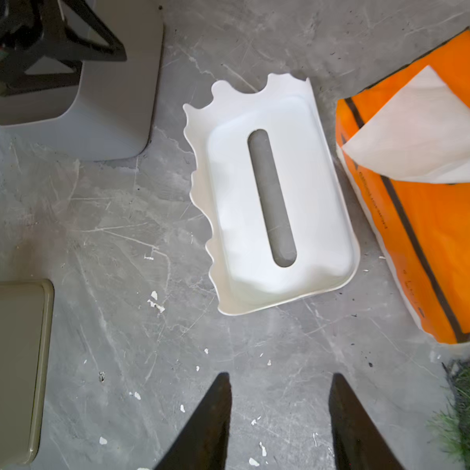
> In a camera frame with z pointing forward, is the z-offset from the white slotted lid at (318, 211) to the orange tissue pack at (440, 252) negative or positive?
Negative.
> If the camera turned away from the orange tissue pack at (440, 252) by mistake, from which edge of the view would the orange tissue pack at (440, 252) leave, left or right?
Right.
> After mirroring the image left-to-right, would the white slotted lid at (318, 211) sit to the left or right of the orange tissue pack at (440, 252)?
Right.
